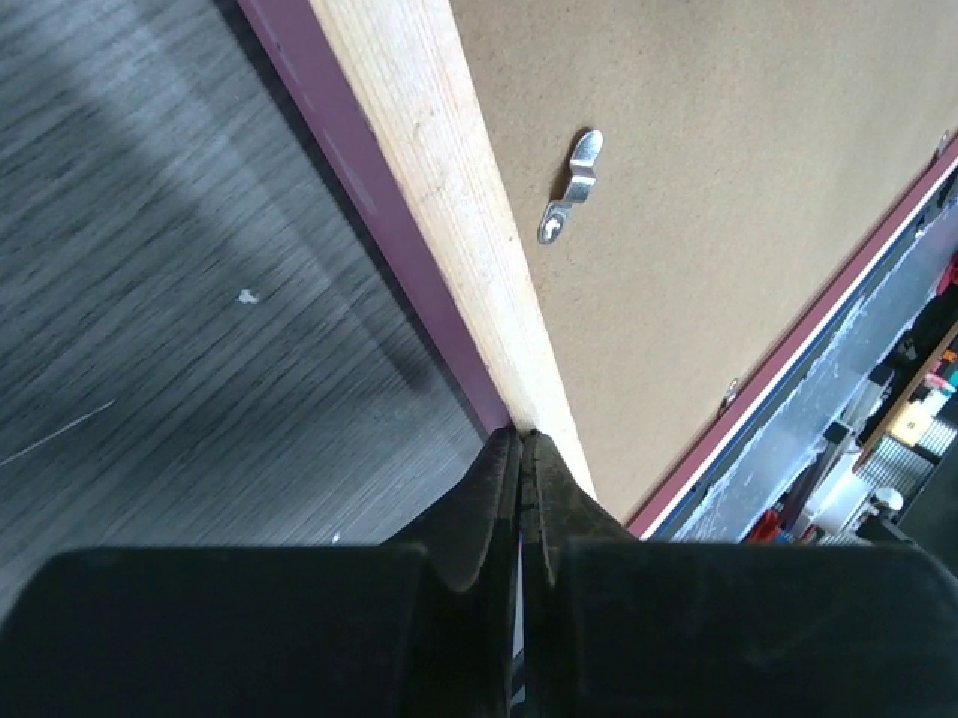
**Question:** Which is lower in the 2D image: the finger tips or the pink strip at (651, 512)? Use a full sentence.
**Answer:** The pink strip at (651, 512) is lower in the 2D image.

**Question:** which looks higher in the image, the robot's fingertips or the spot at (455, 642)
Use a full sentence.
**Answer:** In the image, the robot's fingertips appear higher than the spot at (455, 642).

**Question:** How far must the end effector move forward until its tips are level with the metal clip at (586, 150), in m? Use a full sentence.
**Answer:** In the pointing direction, the distance still to close between the jaws and the metal clip at (586, 150) is 0.030m.

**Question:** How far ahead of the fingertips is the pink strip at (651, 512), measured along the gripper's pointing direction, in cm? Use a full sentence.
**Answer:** In the pointing direction, the distance still to close between the jaws and the pink strip at (651, 512) is 5.6cm.

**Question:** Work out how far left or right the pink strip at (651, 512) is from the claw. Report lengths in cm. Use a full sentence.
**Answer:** The left/right displacement of the pink strip at (651, 512) relative to the tool tip is 6.0cm to the right.

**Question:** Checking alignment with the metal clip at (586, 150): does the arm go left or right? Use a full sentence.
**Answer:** Measured against the claw, the metal clip at (586, 150) lies right.

